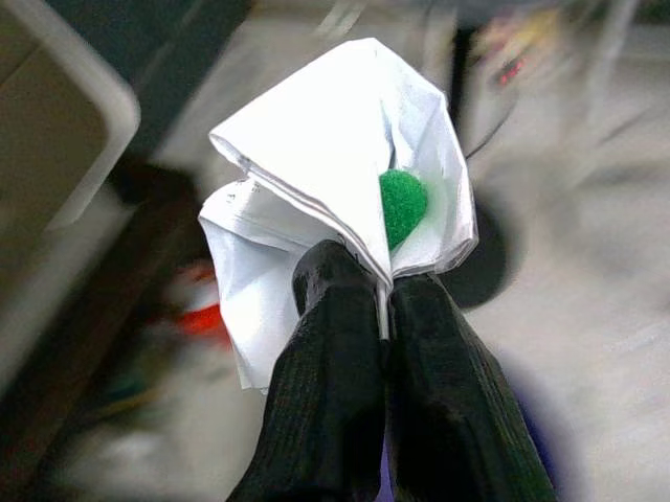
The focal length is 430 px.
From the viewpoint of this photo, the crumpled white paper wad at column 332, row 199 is 8.4 cm away.
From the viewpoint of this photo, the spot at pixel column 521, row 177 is 92.3 cm away.
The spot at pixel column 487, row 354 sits 6.5 cm from the camera.
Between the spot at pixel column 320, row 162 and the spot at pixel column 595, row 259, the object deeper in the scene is the spot at pixel column 595, row 259.
